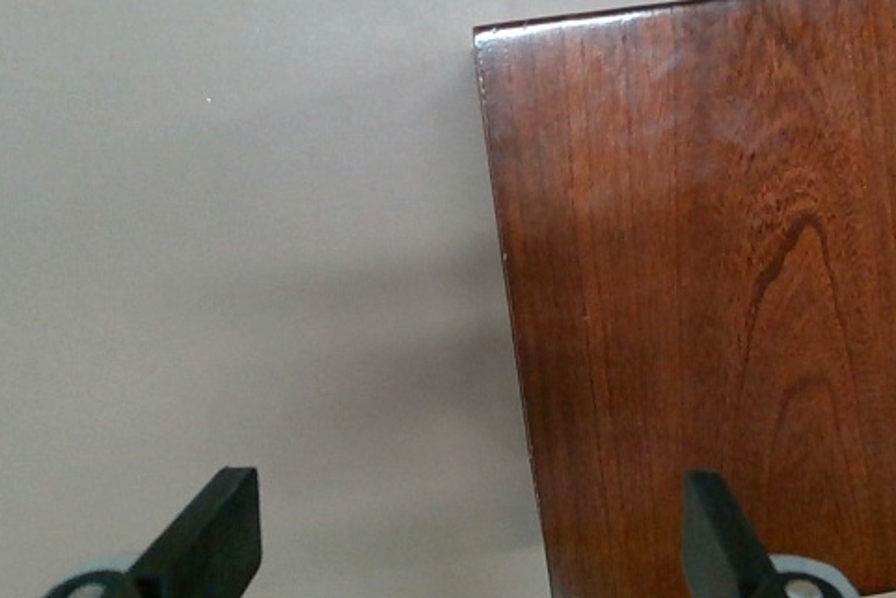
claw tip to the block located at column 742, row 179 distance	24.6 cm.
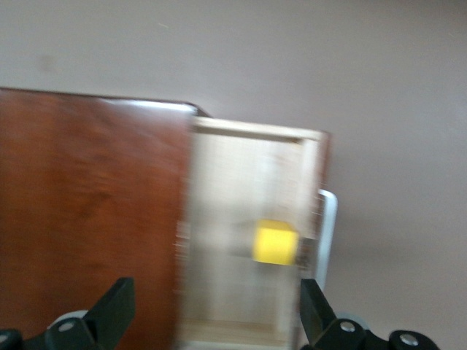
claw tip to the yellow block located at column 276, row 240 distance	22.7 cm.
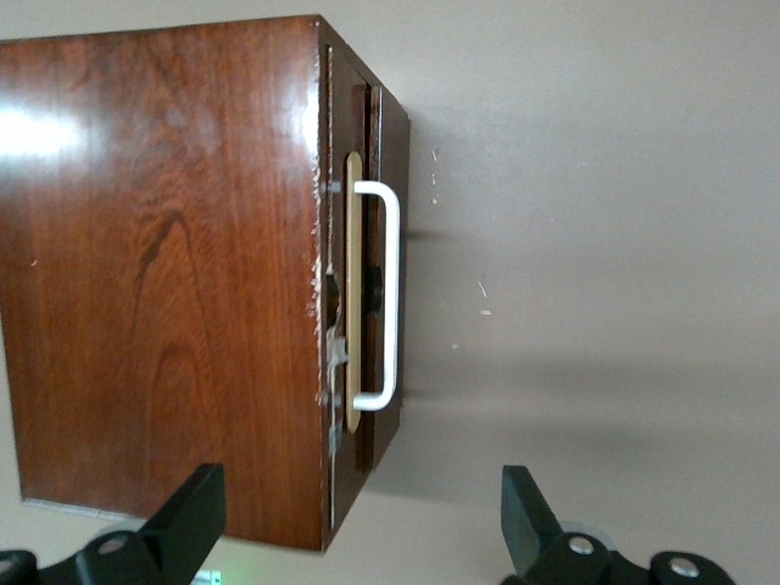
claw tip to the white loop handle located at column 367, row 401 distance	18.5 cm.
